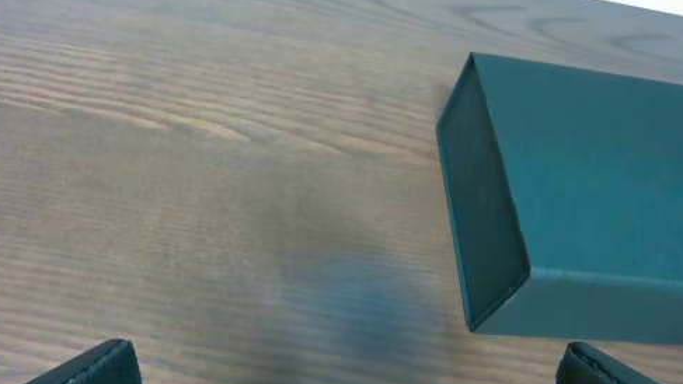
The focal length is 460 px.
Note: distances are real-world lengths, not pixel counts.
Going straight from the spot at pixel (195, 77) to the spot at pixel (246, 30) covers 8.5 centimetres.
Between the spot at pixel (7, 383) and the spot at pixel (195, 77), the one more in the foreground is the spot at pixel (7, 383).
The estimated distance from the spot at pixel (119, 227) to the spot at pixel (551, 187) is 26.6 centimetres.
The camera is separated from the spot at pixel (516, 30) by 52.5 centimetres.
